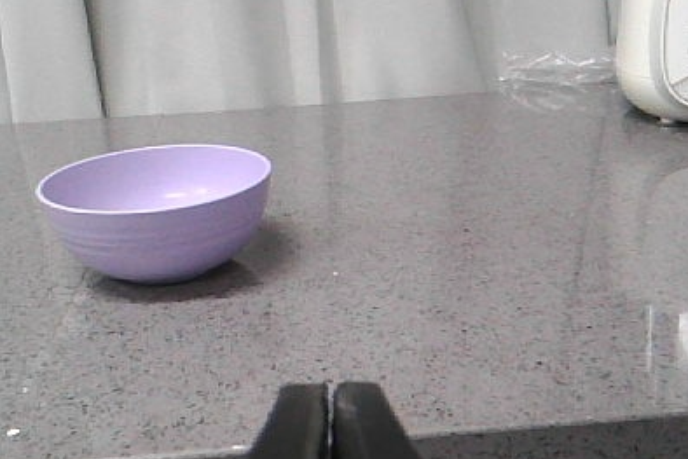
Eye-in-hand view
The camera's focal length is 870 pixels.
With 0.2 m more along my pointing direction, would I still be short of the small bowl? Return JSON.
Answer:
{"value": true}
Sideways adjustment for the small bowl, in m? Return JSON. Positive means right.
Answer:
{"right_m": -0.081}
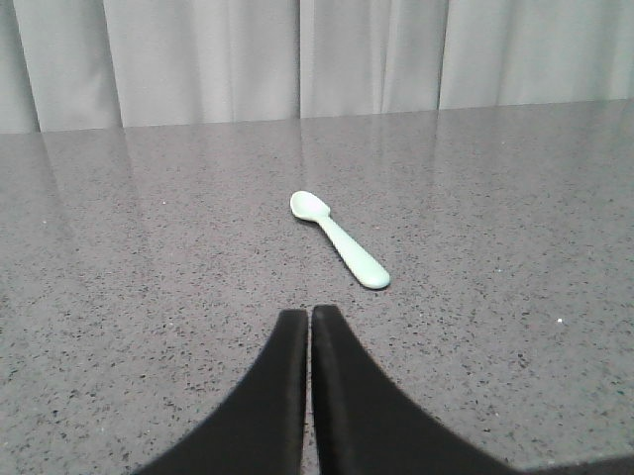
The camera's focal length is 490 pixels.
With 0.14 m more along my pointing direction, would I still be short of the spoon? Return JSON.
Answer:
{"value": true}
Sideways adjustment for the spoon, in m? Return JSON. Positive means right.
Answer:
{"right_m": 0.007}
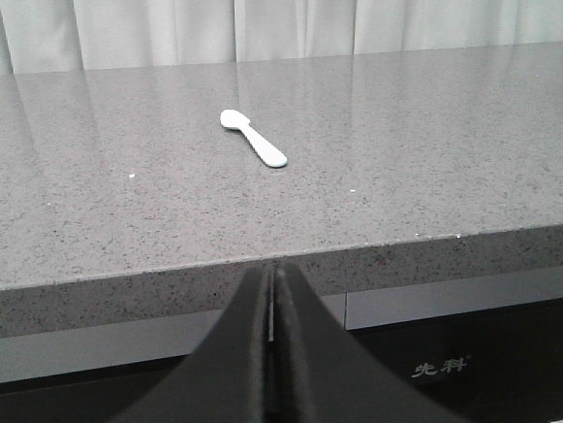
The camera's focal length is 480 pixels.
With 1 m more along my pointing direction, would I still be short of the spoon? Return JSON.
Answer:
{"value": false}
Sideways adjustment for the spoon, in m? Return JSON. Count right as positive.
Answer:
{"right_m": -0.033}
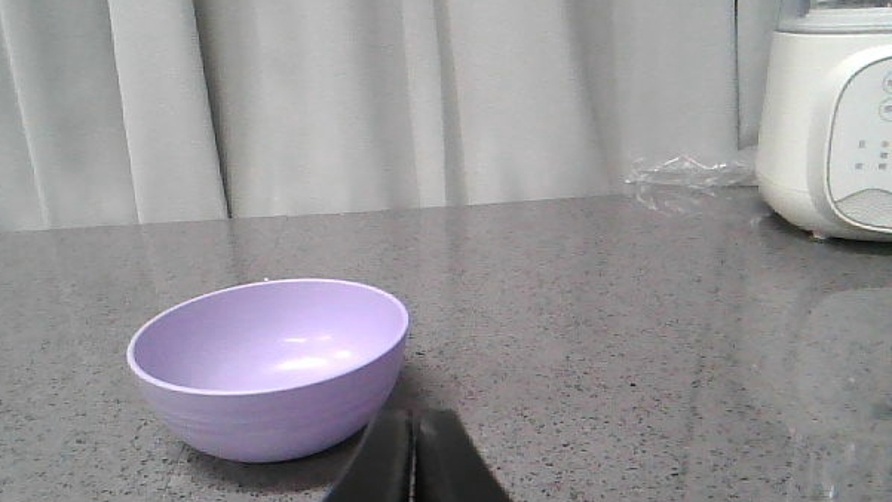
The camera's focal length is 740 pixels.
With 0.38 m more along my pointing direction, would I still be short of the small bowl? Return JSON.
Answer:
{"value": false}
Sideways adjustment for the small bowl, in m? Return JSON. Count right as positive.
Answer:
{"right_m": -0.080}
